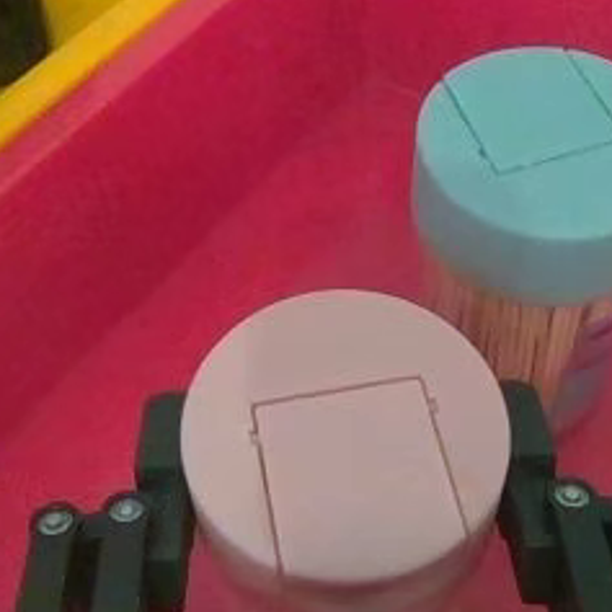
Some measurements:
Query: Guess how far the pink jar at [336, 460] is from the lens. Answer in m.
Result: The depth is 0.140m.
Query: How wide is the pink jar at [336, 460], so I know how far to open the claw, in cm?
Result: It measures about 4.6cm.
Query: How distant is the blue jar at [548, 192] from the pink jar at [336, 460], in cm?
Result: About 6.6cm, straight-line.
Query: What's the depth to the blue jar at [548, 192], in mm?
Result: I'd say 179mm.
